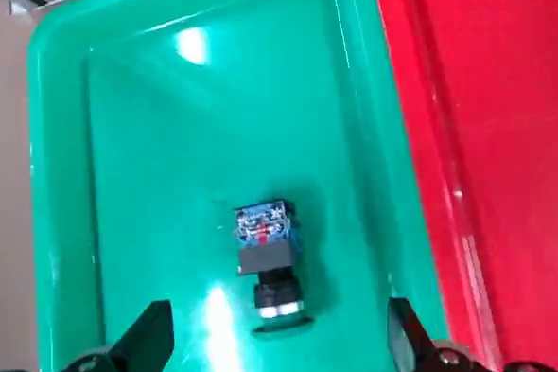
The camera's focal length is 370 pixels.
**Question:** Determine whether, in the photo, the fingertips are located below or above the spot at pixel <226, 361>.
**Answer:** above

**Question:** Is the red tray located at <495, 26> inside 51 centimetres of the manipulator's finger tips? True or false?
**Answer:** true

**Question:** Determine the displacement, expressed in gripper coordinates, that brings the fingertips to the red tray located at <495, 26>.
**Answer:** 12.8 centimetres right, then 13.8 centimetres up, then 8.9 centimetres forward

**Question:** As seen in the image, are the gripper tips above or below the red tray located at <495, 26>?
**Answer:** below

